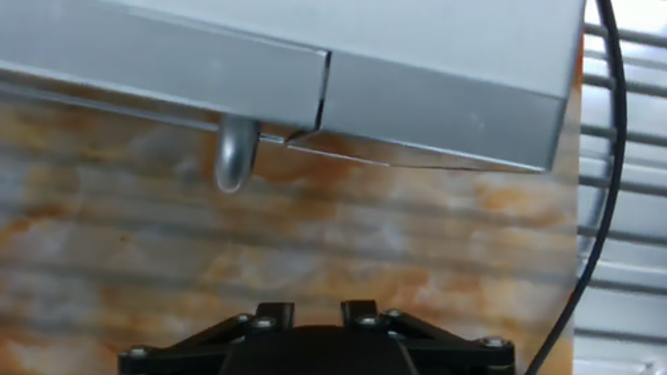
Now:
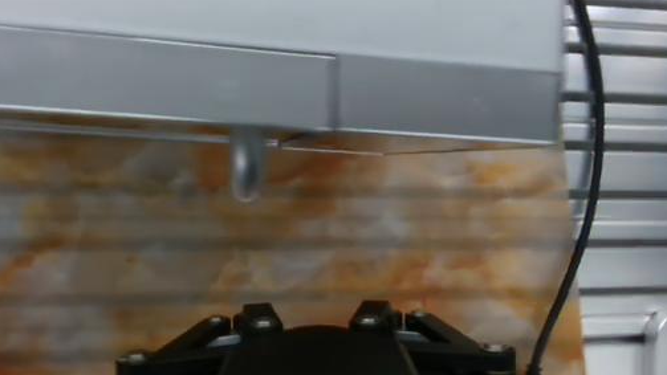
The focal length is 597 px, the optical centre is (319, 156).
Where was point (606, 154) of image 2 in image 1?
[622, 193]
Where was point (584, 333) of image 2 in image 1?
[574, 374]
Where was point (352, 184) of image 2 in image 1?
[354, 192]
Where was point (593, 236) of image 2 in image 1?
[597, 276]
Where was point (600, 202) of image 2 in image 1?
[608, 242]
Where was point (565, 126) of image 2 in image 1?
[581, 160]
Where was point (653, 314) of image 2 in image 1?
[648, 365]
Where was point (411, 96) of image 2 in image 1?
[404, 103]
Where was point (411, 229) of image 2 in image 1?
[410, 245]
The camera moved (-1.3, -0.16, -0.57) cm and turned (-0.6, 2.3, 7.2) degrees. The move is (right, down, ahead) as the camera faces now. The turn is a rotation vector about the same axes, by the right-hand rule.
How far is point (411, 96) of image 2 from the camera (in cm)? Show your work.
Same point in image 1: (404, 103)
Lens distortion: small
Corrected for the turn = (404, 103) rotated by (0.6, -2.3, -7.2) degrees = (372, 88)
Shift in x = 372 - 411 = -39 px
Pixels from centre = 372 - 319 = 53 px
Depth = (focal length × move right - pixels from centre × move ahead) / shift = (597 × (-1.3) - 53 × (-0.57)) / (-39) = (-776.1 - (-30.21)) / (-39) = -745.89 / (-39) = 19.1 cm
